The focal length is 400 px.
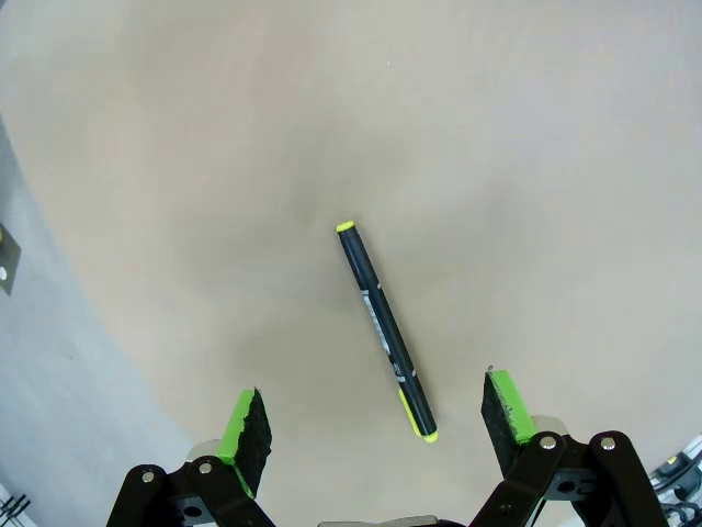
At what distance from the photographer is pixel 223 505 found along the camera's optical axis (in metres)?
0.078

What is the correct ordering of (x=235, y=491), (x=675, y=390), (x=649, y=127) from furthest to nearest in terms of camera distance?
(x=675, y=390)
(x=649, y=127)
(x=235, y=491)

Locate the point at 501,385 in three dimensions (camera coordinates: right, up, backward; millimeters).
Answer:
(51, -40, -121)

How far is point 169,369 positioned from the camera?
0.759ft

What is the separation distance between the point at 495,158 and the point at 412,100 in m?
0.049

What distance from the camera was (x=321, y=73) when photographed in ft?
0.583

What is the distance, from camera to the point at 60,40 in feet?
0.598

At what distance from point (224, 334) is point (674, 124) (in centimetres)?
28.9

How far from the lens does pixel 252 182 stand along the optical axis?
0.640ft

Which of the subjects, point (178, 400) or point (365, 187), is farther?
point (178, 400)

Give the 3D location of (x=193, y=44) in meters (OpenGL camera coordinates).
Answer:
(-0.083, 0.118, -0.179)

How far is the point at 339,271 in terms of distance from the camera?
0.202 meters

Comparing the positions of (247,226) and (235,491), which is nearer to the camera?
(235,491)

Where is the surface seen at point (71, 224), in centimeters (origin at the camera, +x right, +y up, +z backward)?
(-18.0, 2.7, -21.4)

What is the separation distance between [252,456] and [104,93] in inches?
8.40

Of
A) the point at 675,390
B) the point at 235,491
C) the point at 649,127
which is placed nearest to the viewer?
the point at 235,491

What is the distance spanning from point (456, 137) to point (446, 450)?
183 mm

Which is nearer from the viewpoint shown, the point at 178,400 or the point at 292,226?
the point at 292,226

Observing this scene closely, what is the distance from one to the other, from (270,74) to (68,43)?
15.3cm

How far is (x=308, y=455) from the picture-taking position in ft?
0.774

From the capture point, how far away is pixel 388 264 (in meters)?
0.199

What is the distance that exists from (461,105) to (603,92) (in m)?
0.081

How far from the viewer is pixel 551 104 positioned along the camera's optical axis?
16.9cm
